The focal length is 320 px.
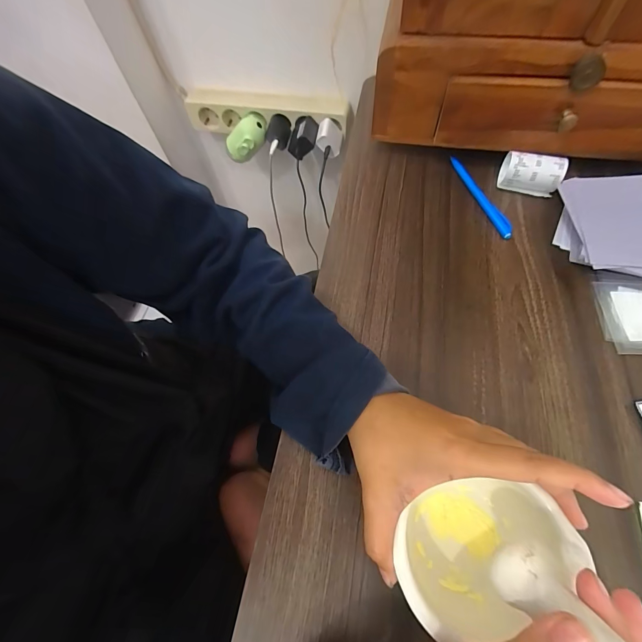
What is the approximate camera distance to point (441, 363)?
11.33 inches

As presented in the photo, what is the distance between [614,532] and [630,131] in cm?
36.9

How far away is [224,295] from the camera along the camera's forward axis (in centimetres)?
25.7

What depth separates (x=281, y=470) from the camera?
25.2 centimetres

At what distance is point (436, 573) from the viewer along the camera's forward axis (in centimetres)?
19.9

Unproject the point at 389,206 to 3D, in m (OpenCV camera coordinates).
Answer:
(0.081, -0.134, 0.376)

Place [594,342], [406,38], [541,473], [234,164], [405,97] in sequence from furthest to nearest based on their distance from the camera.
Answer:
1. [234,164]
2. [405,97]
3. [406,38]
4. [594,342]
5. [541,473]

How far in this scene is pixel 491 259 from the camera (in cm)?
33.3

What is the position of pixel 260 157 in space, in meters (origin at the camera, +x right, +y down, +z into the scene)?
(-0.127, -0.348, 0.679)

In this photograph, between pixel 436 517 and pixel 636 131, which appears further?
pixel 636 131

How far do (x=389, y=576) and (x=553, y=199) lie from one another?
396mm

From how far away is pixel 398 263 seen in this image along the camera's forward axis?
1.115ft

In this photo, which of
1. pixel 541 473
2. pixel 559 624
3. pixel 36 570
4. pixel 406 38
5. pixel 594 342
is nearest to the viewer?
pixel 559 624

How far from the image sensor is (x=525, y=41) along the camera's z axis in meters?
0.293

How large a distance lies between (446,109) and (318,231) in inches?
19.23

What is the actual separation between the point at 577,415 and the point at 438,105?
0.329 meters

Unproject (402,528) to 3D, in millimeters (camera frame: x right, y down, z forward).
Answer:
(46, 118, 182)

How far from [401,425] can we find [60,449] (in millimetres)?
210

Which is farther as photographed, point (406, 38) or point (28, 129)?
point (406, 38)

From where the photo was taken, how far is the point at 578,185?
33.0cm

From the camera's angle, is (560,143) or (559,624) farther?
(560,143)

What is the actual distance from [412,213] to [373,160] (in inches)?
3.60

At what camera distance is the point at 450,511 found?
0.706 ft
